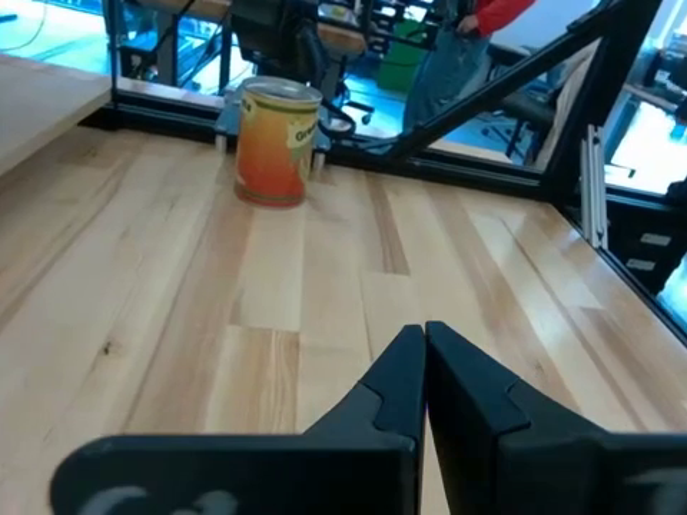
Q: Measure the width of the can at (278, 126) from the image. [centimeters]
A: 6.2 cm
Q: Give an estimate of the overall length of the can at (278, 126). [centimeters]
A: 11.0 cm
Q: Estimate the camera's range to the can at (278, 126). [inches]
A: 15.0 in
